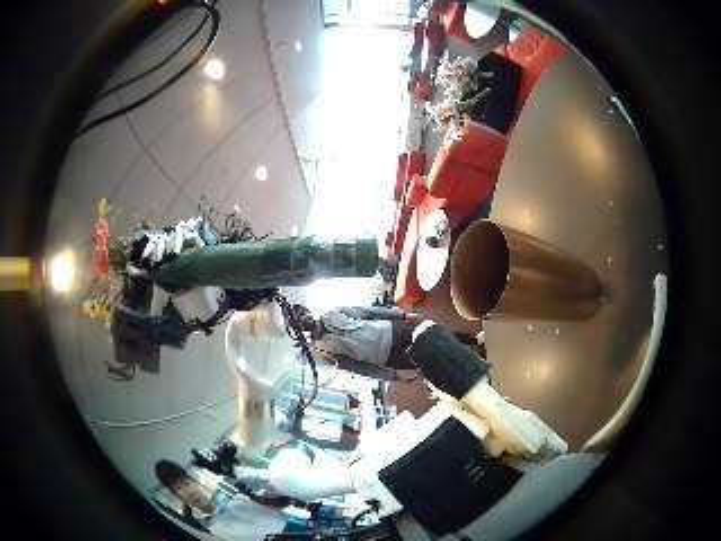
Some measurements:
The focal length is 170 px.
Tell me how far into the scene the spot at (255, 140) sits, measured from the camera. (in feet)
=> 6.1 ft
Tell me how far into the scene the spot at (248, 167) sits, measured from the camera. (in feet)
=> 6.2 ft
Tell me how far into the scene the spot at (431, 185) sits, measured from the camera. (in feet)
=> 4.8 ft
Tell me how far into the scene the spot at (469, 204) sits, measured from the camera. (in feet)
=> 5.0 ft
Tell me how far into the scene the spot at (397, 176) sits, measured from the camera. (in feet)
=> 14.2 ft
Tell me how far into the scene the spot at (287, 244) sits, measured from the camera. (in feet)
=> 0.3 ft
